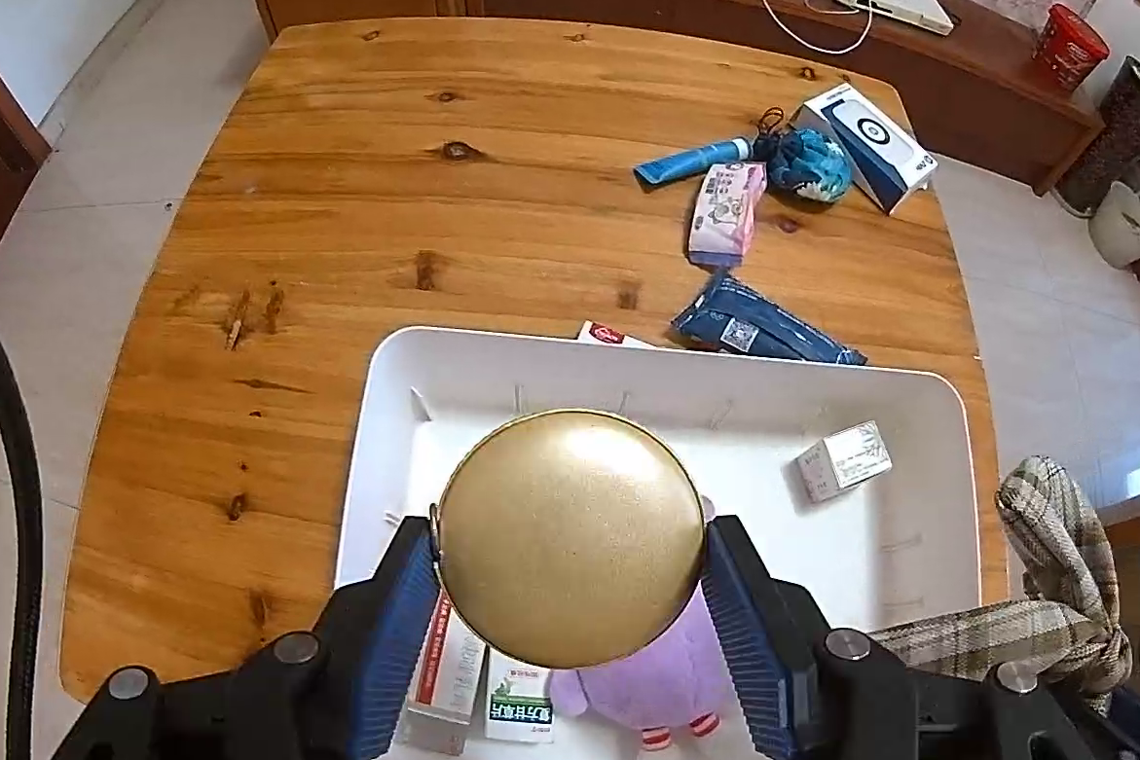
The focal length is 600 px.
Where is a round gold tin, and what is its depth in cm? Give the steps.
Position in the image: (570, 507)
Edge pixels: (440, 556), (706, 520)
Apparent size = √((706 - 440)² + (556 - 520)²) = 268 px
Actual size ≈ 5.3 cm
Depth = focal length × actual size / apparent size = 600 × 5.3 / 268 = 11.9 cm
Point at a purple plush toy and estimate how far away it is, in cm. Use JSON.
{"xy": [661, 671], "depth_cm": 23.6}
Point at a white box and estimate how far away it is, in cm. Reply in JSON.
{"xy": [842, 461], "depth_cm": 29.8}
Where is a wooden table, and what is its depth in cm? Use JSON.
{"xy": [369, 215], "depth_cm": 39.4}
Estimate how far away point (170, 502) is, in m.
0.307
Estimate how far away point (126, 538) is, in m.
0.294
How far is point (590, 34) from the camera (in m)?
0.483
